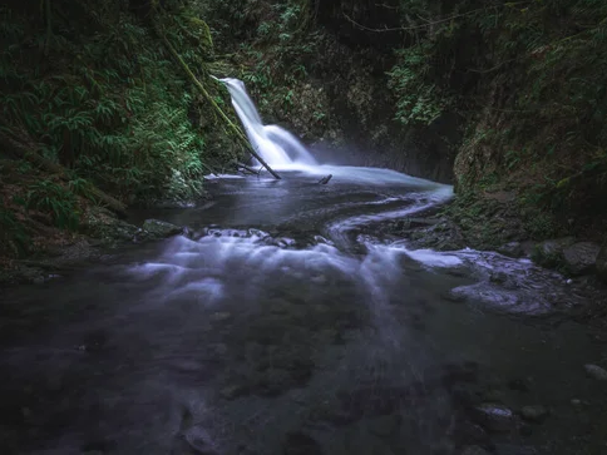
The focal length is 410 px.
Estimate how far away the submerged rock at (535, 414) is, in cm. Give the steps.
Edge pixels: (518, 413), (547, 413)
True size ≈ 17.0 cm
Size in the image = 547 - 518 = 29 px
Distance = focal length · true size / size in the image = 410 · 17.0 / 29 = 240.3 cm
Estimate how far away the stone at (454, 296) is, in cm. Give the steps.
Edge pixels: (443, 293), (467, 297)
True size ≈ 24.5 cm
Size in the image = √((467 - 443)² + (297 - 293)²) = 24 px
Distance = focal length · true size / size in the image = 410 · 24.5 / 24 = 418.5 cm
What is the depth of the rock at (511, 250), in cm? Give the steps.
Edge pixels: (497, 249), (522, 249)
True size ≈ 31.7 cm
Size in the image = 522 - 497 = 25 px
Distance = focal length · true size / size in the image = 410 · 31.7 / 25 = 519.9 cm
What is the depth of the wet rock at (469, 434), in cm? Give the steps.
Edge pixels: (456, 434), (487, 434)
True size ≈ 17.2 cm
Size in the image = 487 - 456 = 31 px
Distance = focal length · true size / size in the image = 410 · 17.2 / 31 = 227.5 cm
